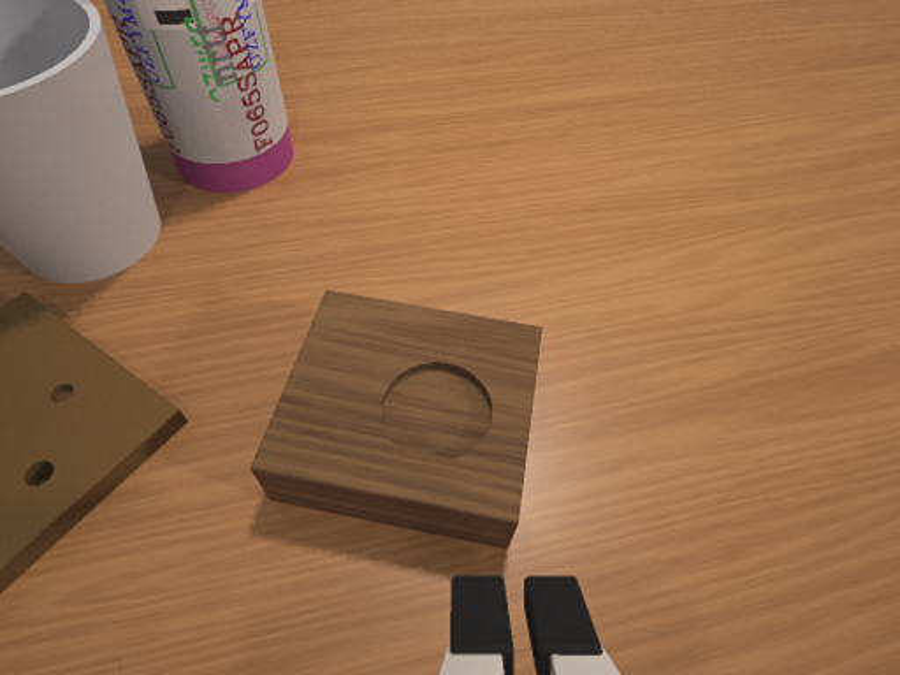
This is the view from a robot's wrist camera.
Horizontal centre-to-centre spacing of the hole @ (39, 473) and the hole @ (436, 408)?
11 centimeters.
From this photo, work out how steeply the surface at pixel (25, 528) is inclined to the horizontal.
1°.
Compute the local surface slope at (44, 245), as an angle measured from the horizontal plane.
82°.
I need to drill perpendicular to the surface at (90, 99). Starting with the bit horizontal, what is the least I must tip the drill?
8°.
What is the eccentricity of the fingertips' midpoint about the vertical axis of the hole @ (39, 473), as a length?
13 centimeters.
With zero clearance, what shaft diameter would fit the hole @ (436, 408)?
3 centimeters.
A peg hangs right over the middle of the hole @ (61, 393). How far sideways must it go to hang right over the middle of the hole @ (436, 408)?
12 centimeters.
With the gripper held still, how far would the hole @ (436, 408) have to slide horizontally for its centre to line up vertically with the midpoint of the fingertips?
5 centimeters.
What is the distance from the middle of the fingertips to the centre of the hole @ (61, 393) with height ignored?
14 centimeters.
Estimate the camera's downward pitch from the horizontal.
54°.
